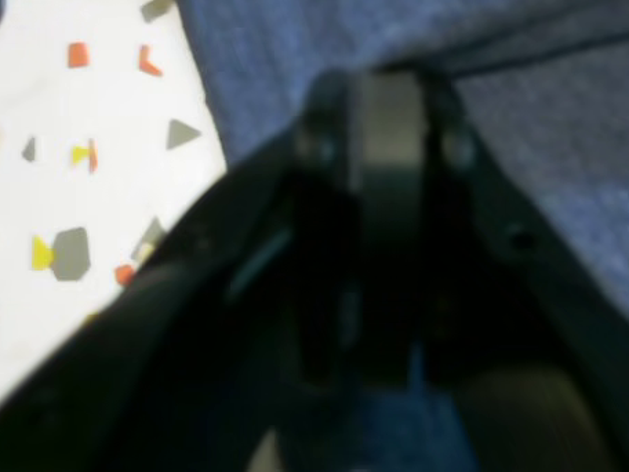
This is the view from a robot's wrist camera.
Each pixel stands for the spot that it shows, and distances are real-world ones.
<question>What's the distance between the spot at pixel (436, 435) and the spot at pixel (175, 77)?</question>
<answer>111 millimetres</answer>
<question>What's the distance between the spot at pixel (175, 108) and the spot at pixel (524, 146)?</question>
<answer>92 millimetres</answer>
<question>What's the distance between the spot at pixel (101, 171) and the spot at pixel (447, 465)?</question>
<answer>115 millimetres</answer>
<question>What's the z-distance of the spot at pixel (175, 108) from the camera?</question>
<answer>191 millimetres</answer>
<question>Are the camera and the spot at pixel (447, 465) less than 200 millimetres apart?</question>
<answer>yes</answer>
